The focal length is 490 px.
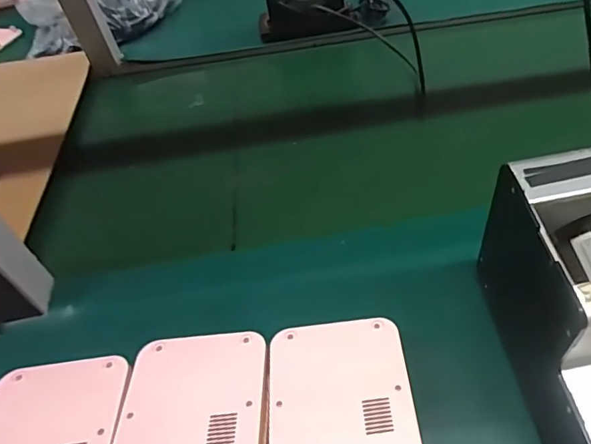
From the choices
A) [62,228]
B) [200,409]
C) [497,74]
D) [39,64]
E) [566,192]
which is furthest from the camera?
[497,74]

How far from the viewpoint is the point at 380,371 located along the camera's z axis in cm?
34.7

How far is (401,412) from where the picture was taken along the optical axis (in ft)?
1.06

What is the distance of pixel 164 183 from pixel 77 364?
391 millimetres

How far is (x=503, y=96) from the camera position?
1.970ft

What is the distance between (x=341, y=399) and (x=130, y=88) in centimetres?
62.7

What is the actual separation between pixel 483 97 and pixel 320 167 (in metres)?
0.23

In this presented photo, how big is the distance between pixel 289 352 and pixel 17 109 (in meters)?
0.45

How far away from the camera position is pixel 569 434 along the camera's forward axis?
284 millimetres

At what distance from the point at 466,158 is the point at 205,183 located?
0.40 m

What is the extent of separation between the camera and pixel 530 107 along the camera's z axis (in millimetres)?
592

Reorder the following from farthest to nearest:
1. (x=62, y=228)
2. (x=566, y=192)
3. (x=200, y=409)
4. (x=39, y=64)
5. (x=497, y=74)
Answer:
(x=497, y=74), (x=39, y=64), (x=62, y=228), (x=200, y=409), (x=566, y=192)

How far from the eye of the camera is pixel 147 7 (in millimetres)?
856

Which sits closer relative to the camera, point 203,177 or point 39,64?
point 39,64

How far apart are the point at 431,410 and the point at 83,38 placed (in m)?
0.69

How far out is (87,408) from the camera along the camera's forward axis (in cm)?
36.7

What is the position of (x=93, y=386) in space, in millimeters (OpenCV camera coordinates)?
(-144, 119, 379)

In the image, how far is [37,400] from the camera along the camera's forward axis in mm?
380

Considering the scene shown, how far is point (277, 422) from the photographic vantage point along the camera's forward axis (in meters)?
0.33

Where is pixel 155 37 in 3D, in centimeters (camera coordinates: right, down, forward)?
(-22.4, -30.3, 84.4)

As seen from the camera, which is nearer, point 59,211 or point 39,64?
point 59,211

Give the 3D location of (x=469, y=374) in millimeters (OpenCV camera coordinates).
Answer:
(144, 126, 390)

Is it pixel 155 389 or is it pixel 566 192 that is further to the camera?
pixel 155 389
